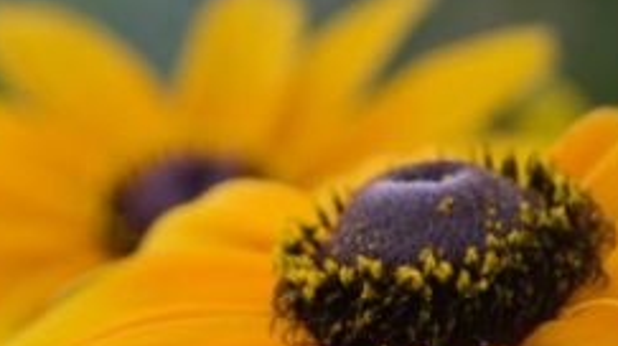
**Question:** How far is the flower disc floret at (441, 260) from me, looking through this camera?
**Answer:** 21.2 centimetres

